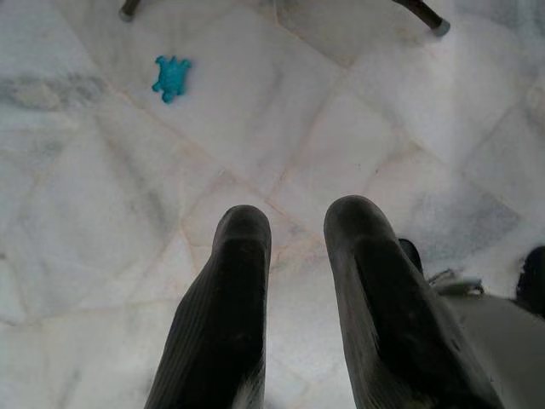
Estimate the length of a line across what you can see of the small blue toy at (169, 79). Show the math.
True size ≈ 9.4 cm
Opposite edges: (164, 102), (175, 56)
Size in the image = √((175 − 164)² + (102 − 56)²) = 47 px
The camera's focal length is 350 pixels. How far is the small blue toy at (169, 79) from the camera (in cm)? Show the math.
Distance from the camera = focal length × true size ÷ size in the image = 350 × 9.4 ÷ 47 = 70.0 cm
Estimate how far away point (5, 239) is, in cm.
74.0
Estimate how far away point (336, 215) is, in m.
0.097
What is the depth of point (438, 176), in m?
0.626
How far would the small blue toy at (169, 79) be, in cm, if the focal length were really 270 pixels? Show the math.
Distance from the camera = focal length × true size ÷ size in the image = 270 × 9.4 ÷ 47 = 54.0 cm
